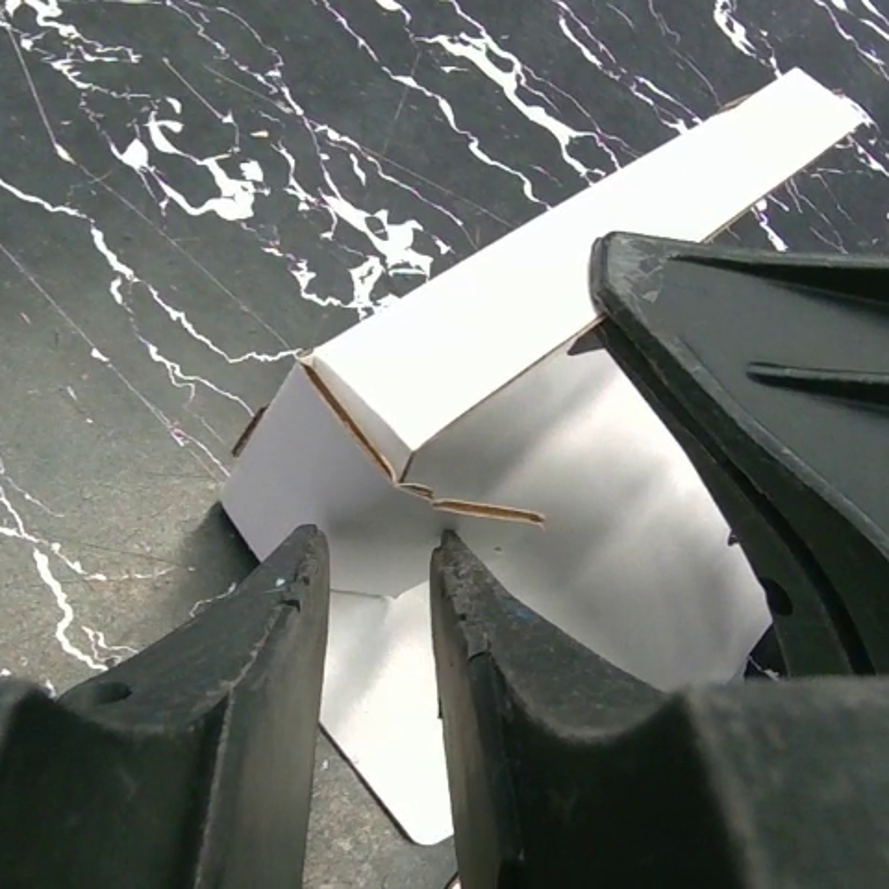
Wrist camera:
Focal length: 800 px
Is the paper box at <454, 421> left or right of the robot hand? right
